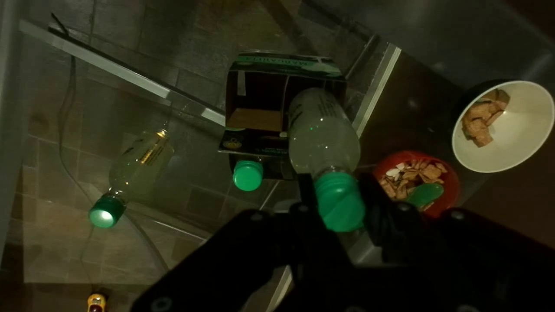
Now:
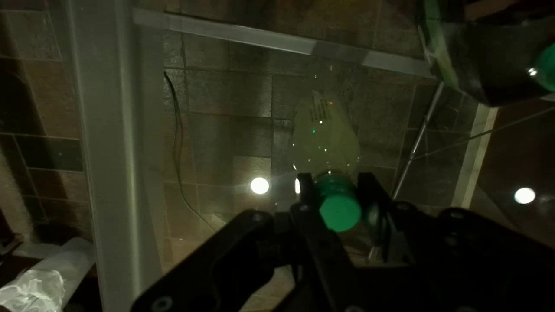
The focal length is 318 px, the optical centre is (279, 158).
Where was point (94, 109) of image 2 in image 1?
out of view
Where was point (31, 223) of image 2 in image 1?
out of view
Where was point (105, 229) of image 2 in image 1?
out of view
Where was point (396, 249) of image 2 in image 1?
on the gripper
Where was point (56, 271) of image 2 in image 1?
out of view
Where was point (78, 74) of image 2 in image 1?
out of view
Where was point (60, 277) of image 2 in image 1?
out of view
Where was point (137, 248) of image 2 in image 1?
out of view
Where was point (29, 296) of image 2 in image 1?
out of view
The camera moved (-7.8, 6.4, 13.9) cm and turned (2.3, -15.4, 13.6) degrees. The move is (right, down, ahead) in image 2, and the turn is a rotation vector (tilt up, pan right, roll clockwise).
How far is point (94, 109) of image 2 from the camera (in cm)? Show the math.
Same point in image 1: out of view, so can't triangulate
Depth ≈ 36.5 cm
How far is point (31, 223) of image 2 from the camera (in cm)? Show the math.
Same point in image 1: out of view, so can't triangulate
Depth ≈ 158.0 cm
